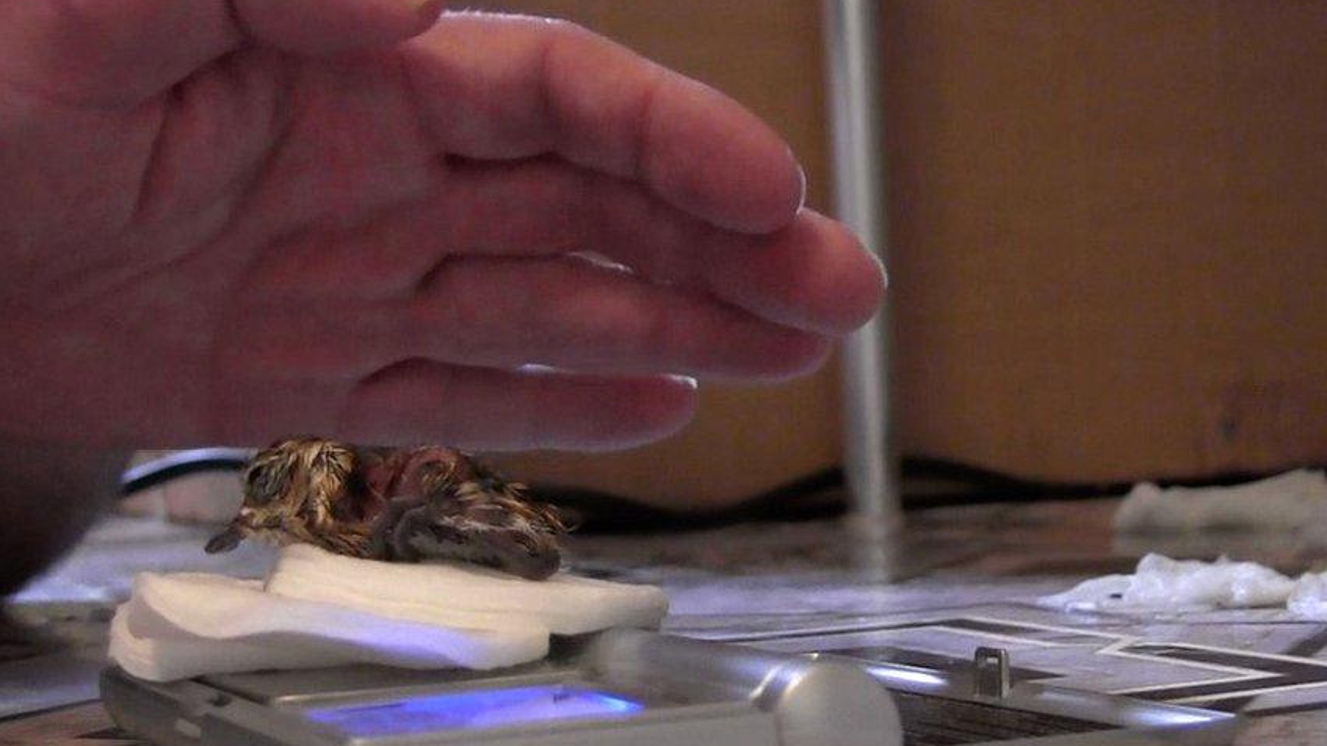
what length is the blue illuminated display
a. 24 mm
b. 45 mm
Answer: b
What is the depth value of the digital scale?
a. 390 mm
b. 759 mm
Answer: a
